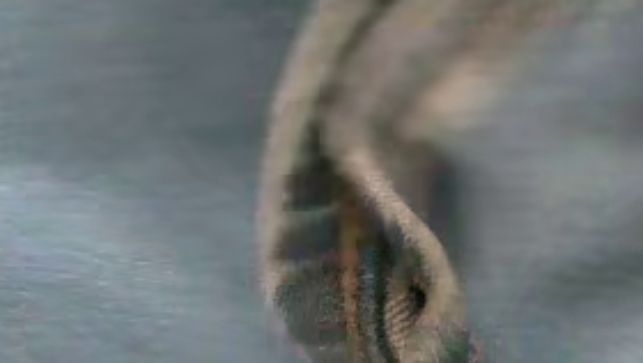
Q1. What's the camera's distance to pixel x=203, y=198? Answer in centimeters. A rough figure will do. Say it as you would aloud.
A1. eleven centimetres

Q2. the camera and pixel x=297, y=164 more than 8 centimetres apart?
A2. yes

Q3. is the camera less than 20 centimetres away from pixel x=276, y=88
A3. yes

